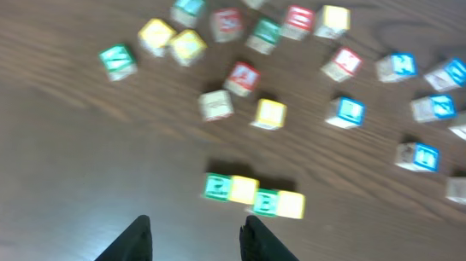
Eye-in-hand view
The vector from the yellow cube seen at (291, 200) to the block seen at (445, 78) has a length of 28.9 cm.
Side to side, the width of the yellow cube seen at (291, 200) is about 3.1 cm.
